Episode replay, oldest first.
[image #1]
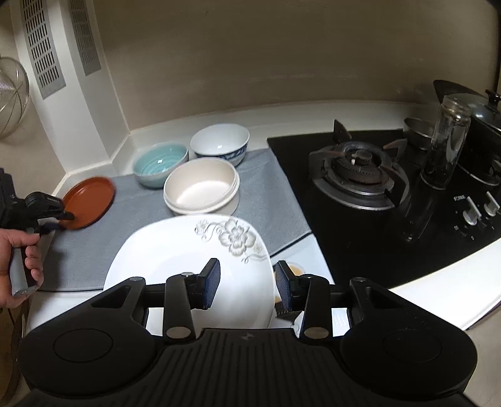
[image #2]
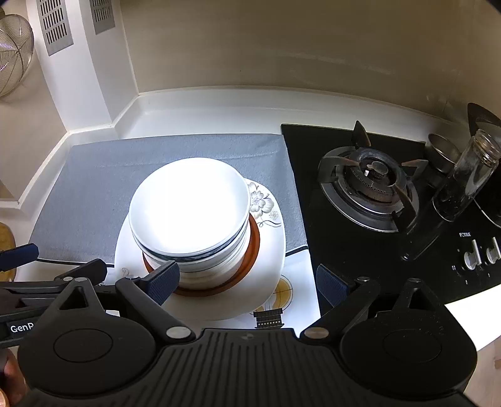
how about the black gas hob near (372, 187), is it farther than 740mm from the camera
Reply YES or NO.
NO
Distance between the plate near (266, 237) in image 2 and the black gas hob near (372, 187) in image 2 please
Roughly 194mm in a straight line.
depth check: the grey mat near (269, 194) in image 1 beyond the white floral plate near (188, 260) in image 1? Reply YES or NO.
YES
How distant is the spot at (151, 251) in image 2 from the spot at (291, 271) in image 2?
Just about 164mm.
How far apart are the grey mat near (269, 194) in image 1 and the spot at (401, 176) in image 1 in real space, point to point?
The distance is about 220mm.
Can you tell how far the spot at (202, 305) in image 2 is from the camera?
I'd say 238mm.
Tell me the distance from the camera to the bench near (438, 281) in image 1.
The bench near (438, 281) in image 1 sits about 243mm away.
